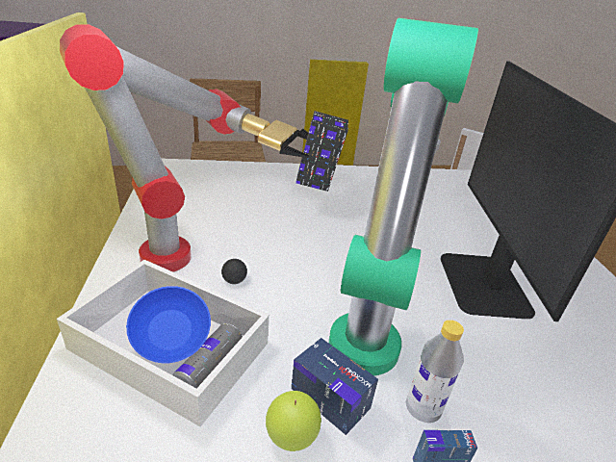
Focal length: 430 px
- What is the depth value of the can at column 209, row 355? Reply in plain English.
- Roughly 72.3 centimeters from the viewpoint.
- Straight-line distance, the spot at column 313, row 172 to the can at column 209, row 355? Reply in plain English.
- 52.2 centimeters or so.
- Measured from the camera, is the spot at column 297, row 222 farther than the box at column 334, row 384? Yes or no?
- Yes
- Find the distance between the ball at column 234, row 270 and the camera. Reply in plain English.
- 92.6 centimeters or so.
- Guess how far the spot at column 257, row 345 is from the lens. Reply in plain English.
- Estimated at 78.0 centimeters.
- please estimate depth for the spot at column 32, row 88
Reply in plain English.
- 94.3 centimeters.
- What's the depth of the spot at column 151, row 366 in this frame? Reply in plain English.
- About 67.0 centimeters from the camera.
